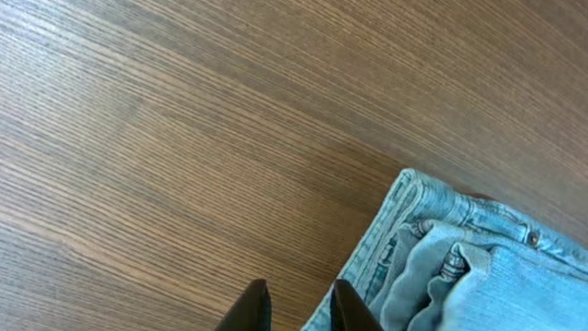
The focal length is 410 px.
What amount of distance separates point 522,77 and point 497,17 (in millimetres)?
48

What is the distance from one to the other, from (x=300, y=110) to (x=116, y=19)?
0.12m

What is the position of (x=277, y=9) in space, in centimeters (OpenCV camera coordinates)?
(-1.0, -9.4, 24.4)

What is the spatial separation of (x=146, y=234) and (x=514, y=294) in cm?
23.2

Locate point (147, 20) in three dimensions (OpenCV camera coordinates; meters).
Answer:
(-0.082, -0.081, 0.229)

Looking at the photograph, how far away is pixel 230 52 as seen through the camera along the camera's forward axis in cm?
24.1

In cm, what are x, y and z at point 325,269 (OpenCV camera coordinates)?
(2.1, 7.0, 27.7)

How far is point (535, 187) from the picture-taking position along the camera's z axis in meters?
0.30

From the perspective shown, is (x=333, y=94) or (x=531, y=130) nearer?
(x=333, y=94)

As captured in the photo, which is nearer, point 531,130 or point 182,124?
point 182,124

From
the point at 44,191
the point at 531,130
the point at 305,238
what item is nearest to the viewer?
the point at 44,191

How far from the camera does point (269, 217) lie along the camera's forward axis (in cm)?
26.2

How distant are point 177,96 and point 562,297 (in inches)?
11.07

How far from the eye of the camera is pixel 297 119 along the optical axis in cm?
25.6

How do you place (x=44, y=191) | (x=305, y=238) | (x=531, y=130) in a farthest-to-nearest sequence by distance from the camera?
(x=531, y=130) → (x=305, y=238) → (x=44, y=191)

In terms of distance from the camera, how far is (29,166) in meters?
0.23

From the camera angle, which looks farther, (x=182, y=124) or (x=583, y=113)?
(x=583, y=113)

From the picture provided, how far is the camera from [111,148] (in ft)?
0.77

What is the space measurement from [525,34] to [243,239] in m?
0.24

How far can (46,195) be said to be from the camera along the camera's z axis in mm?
232

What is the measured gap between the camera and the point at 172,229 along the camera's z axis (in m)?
0.25

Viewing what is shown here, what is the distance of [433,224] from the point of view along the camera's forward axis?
0.23 m

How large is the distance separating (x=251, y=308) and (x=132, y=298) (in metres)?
0.20
